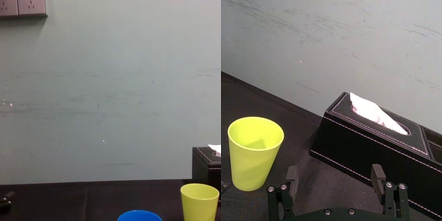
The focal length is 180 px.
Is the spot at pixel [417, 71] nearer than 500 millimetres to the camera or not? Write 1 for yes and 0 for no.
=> 0
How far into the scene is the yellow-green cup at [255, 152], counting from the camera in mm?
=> It's roughly 187 millimetres from the lens.
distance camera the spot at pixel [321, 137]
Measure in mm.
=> The depth is 307 millimetres.
